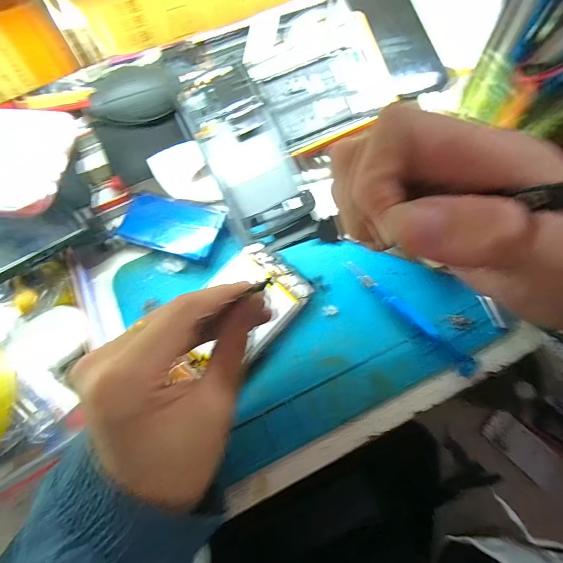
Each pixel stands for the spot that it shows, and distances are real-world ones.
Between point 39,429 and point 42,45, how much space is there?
0.229 m

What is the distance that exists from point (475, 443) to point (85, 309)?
138.6cm

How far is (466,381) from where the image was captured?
9.59 inches

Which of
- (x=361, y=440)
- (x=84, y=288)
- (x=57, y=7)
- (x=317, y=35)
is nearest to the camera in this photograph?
(x=57, y=7)

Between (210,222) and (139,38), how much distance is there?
0.134 m

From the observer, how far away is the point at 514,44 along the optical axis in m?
0.213

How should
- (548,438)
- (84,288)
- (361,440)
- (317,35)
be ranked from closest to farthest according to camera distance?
(361,440) < (84,288) < (317,35) < (548,438)

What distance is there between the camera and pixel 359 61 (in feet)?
0.946

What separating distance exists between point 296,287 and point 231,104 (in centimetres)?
17.4

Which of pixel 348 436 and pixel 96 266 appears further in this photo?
pixel 96 266

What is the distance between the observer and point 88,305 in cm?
26.6

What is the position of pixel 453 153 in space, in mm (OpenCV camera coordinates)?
(56, -42, 103)

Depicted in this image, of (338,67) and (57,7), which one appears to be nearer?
(57,7)

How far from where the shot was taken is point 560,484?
36.13 inches

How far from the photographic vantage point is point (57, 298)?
10.13 inches

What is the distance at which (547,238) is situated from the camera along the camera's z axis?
0.092 m

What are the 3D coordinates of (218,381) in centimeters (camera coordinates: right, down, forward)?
(-3.2, 5.1, 16.4)

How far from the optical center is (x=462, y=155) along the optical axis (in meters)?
0.103

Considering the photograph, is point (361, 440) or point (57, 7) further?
point (361, 440)

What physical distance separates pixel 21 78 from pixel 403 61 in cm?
30.0

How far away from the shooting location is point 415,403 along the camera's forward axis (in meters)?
0.240

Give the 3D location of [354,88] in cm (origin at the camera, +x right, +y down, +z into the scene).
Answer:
(6.8, -17.9, 29.0)

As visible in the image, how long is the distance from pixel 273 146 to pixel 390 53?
14.0 cm
